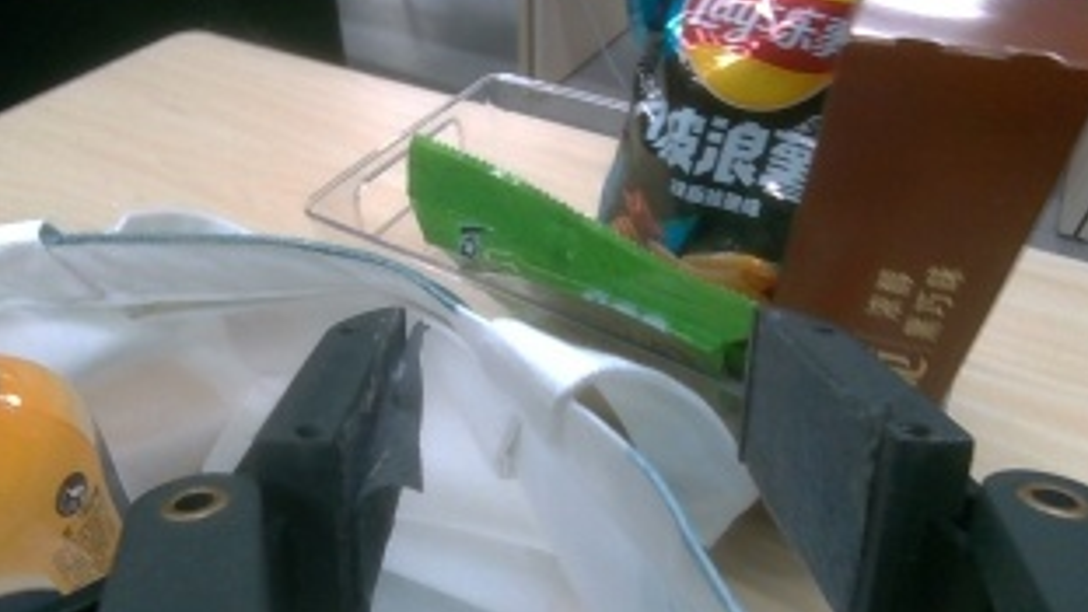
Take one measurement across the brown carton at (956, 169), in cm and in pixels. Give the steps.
Real span: about 5.2 cm
Edge pixels: (828, 109), (1036, 208)
Span in pixels = sqrt((1036 - 828)^2 + (208 - 109)^2) = 230 px
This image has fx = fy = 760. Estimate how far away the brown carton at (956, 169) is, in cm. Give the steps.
Depth = focal length * real span / span in pixels = 760 * 5.2 / 230 = 17.2 cm
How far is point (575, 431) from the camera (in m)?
0.15
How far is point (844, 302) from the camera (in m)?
0.21
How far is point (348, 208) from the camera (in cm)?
46.6
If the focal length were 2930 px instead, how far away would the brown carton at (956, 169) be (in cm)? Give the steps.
Depth = focal length * real span / span in pixels = 2930 * 5.2 / 230 = 66.2 cm
